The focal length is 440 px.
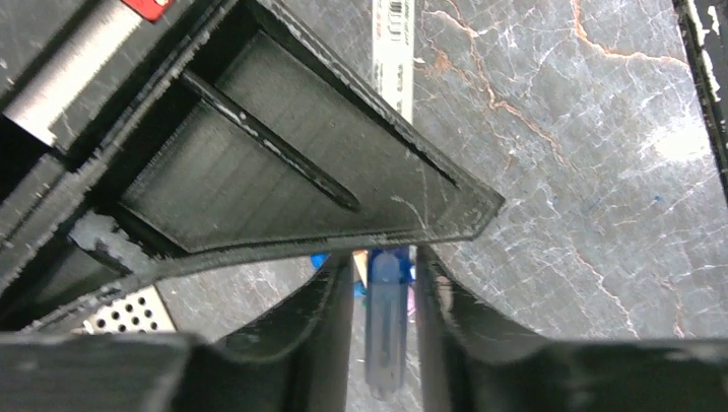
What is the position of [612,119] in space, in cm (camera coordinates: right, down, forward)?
(15.4, -5.4, 26.0)

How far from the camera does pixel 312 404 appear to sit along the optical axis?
6.7cm

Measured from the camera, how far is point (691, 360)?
3.2 cm

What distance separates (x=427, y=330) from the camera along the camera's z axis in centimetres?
9.6

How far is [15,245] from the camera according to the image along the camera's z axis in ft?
0.285

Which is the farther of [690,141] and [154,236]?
[690,141]

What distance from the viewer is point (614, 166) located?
267 millimetres

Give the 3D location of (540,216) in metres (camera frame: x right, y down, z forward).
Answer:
(0.122, 0.007, 0.296)

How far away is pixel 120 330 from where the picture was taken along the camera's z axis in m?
0.455

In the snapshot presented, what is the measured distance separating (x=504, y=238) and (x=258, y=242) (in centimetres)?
23.9

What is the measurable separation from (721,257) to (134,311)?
50.9cm

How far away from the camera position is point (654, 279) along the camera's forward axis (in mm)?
275

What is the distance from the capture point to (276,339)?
0.247 ft

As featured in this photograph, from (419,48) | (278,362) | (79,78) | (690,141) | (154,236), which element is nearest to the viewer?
(278,362)

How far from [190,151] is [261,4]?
0.038 m

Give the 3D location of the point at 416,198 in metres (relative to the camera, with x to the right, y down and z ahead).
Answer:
(0.014, -0.002, 0.115)

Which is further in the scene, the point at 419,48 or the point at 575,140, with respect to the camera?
the point at 419,48

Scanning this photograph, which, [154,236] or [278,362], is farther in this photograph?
[154,236]

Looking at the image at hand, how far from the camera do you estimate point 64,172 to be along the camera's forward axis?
0.286 ft

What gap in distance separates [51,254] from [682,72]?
29.9 cm

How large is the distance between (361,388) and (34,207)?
37.0cm

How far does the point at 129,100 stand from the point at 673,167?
286mm

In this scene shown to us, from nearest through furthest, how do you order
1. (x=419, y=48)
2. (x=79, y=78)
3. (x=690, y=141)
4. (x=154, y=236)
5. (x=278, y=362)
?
(x=278, y=362), (x=79, y=78), (x=154, y=236), (x=690, y=141), (x=419, y=48)
